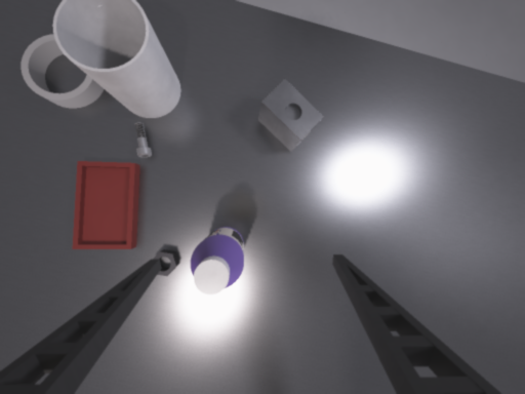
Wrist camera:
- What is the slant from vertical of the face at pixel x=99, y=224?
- ~90 deg
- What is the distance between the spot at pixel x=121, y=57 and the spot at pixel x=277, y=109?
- ~9.3 in
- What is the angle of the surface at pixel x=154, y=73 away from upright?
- ~0 deg
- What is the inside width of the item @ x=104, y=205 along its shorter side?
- ~2.5 in
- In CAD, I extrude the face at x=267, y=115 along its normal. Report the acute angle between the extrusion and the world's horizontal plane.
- ~1 deg
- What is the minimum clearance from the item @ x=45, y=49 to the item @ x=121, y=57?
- ~0.8 in
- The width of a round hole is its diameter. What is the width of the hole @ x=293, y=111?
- ~0.9 in
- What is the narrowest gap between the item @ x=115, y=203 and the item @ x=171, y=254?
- ~1.3 in
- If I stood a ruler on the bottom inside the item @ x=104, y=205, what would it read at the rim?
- ~0.3 in
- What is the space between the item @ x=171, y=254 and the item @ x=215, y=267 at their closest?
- ~1.7 in
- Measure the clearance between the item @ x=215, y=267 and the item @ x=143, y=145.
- ~5.8 in
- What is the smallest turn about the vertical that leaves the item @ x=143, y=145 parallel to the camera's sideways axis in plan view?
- ~79 deg
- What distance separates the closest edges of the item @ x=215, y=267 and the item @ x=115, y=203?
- ~4.0 in
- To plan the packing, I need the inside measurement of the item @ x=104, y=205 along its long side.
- ~4.4 in
